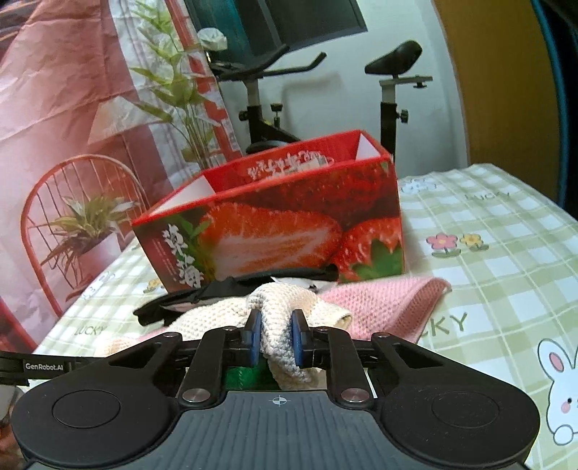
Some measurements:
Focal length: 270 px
- Find the box. Give the pixel, then the depth in inches.
- (282, 224), 10 in
- The spot at pixel (462, 99) — depth (inches)? No need to be exact.
- Approx. 19 in.
- Give the pixel coordinates of the pink knitted cloth.
- (390, 302)
- Estimate the distance between the camera and the exercise bike at (254, 113). Use inches. No need to be exact.
- Approx. 43 in.
- Say the depth of the potted plant at (90, 224). Use inches. No need to be exact.
- Approx. 24 in.
